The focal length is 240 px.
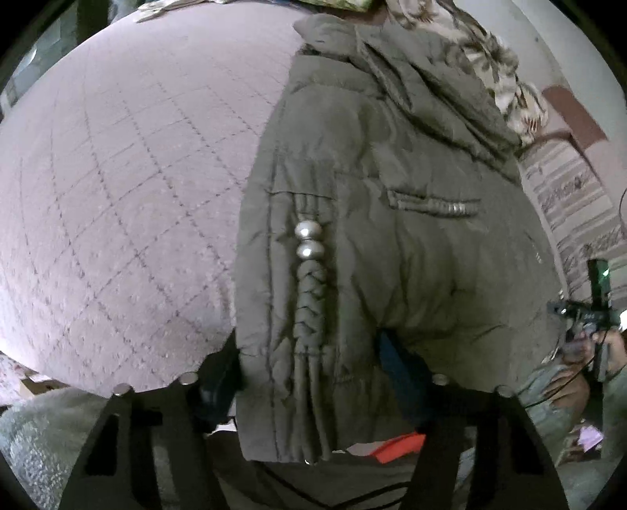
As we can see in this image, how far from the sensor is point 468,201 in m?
0.178

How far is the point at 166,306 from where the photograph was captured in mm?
96

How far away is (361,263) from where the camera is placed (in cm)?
11.2

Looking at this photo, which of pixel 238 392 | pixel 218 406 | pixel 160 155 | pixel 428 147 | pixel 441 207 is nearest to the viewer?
pixel 218 406

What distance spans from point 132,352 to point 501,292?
0.880 ft

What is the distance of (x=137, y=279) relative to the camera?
0.093 m

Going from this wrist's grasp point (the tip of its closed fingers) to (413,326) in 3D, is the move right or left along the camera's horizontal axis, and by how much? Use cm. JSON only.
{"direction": "right", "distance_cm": 5.6}

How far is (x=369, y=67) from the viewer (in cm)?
18.7

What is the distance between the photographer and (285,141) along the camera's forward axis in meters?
0.124

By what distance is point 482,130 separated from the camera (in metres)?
0.215

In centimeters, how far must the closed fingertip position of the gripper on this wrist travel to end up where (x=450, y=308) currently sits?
9.3

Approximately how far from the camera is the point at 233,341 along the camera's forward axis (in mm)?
97

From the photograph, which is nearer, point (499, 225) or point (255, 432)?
point (255, 432)

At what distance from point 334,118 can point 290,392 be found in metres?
0.156

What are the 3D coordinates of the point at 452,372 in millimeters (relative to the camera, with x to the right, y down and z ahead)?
(95, 70, 132)

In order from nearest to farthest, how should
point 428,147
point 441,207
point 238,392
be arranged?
1. point 238,392
2. point 441,207
3. point 428,147

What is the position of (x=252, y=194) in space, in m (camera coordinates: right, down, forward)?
(-0.029, -0.037, 0.111)

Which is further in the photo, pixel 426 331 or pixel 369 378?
pixel 426 331

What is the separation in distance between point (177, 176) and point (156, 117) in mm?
65

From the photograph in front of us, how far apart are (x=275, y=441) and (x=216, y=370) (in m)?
0.042

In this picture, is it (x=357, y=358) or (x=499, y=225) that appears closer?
(x=357, y=358)

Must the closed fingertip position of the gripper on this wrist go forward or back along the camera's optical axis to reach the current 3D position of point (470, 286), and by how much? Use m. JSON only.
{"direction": "forward", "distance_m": 0.022}

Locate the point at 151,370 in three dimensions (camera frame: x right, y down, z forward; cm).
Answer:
(-7.6, 4.7, 8.6)

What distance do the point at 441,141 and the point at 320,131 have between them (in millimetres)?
164

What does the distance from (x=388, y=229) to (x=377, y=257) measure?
2.1 cm

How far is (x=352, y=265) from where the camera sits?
0.110m

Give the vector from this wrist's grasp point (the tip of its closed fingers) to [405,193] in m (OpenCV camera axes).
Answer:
(0.062, -0.085, 0.014)
